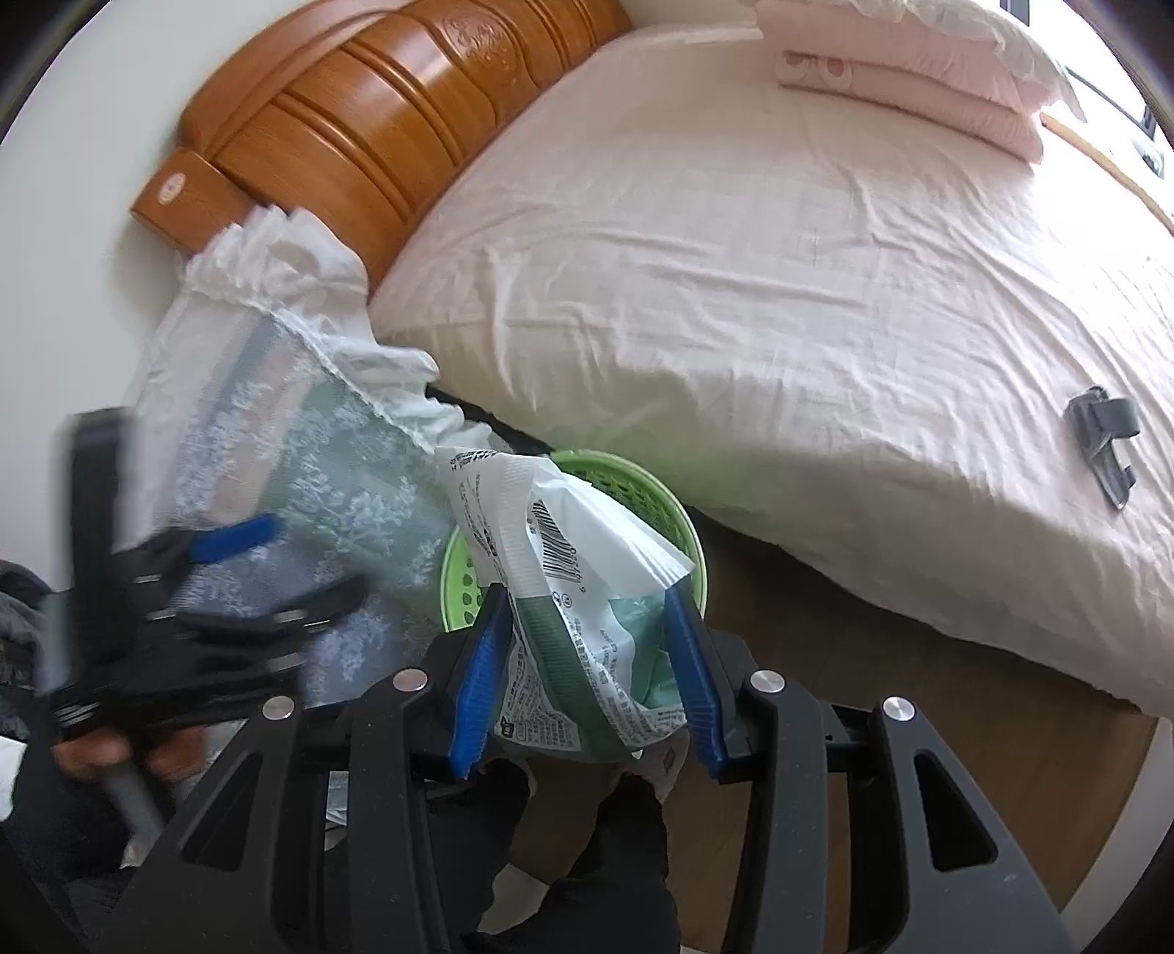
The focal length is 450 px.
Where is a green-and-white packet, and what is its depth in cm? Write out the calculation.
Location: (588, 687)
Edge pixels: (512, 607), (692, 567)
Apparent span = √((692 - 512)² + (607 - 567)²) = 184 px
Physical span ≈ 4.7 cm
Depth = focal length × physical span / apparent span = 450 × 4.7 / 184 = 11.5 cm
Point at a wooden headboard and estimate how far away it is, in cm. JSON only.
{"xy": [373, 147], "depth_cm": 59.0}
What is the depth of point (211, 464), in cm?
24.9
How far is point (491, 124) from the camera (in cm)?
77.7
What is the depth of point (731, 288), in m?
0.489
